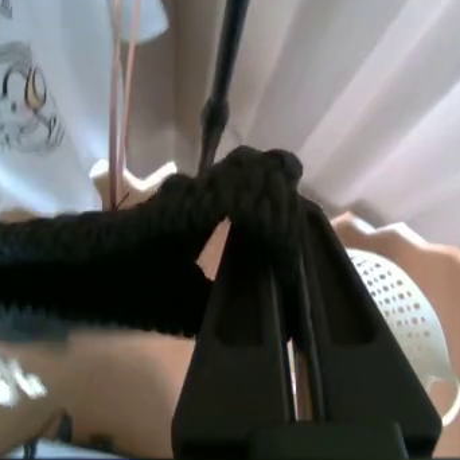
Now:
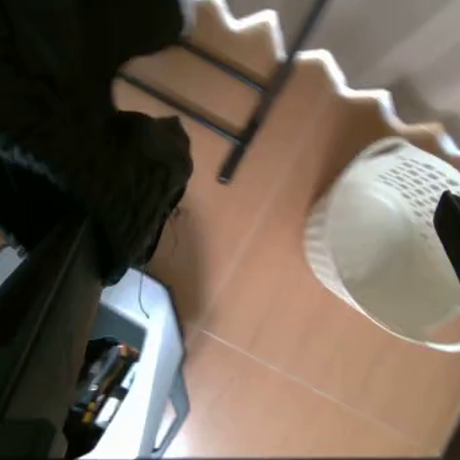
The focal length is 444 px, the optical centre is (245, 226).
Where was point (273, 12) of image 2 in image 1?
[172, 163]
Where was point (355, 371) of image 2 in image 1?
out of view
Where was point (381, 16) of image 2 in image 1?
[264, 147]
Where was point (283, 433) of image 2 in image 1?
out of view
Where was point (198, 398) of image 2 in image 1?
out of view
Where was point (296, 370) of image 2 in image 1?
out of view
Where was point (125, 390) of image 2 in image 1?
out of view
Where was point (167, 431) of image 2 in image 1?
out of view
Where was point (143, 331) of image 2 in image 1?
out of view
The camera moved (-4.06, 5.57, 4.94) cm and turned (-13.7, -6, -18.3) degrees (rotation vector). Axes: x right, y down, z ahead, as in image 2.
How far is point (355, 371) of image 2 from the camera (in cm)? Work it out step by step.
In image 1: out of view, so can't triangulate
Depth by eye: about 128.2 cm
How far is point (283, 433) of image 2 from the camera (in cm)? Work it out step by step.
In image 1: out of view, so can't triangulate
Depth by eye: about 125.0 cm
